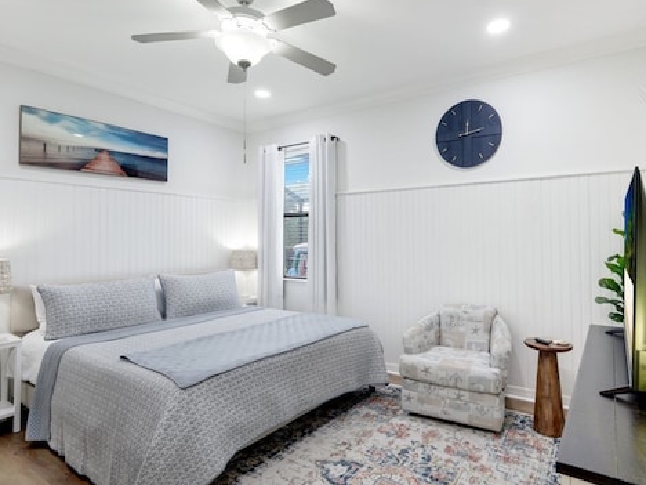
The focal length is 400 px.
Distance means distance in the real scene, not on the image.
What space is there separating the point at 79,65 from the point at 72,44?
1.23 feet

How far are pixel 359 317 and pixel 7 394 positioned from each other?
284 centimetres

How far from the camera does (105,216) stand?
3.71 m

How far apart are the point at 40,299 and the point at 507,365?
3393mm

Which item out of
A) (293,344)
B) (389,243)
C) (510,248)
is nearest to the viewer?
(293,344)

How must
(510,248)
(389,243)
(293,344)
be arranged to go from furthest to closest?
1. (389,243)
2. (510,248)
3. (293,344)

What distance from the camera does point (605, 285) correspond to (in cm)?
243

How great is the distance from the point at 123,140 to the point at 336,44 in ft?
7.27

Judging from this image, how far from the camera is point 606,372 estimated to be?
4.66 ft

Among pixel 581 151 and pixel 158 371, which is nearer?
pixel 158 371

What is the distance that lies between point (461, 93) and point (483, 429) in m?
2.68

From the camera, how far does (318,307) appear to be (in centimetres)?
410

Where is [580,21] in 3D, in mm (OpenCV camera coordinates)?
(1700, -1455, 2498)

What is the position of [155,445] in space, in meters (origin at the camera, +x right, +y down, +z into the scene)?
(-0.73, 0.90, 1.80)

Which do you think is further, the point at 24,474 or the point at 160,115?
the point at 160,115

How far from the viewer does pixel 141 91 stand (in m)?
3.91

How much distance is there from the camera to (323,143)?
4.12 m

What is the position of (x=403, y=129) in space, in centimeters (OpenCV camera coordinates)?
(78, -108, 374)

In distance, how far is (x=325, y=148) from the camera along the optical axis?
13.5 feet

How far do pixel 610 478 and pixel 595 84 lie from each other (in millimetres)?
3004

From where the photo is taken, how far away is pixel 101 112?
371cm

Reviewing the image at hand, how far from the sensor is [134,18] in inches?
105

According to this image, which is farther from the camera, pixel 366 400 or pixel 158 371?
pixel 366 400
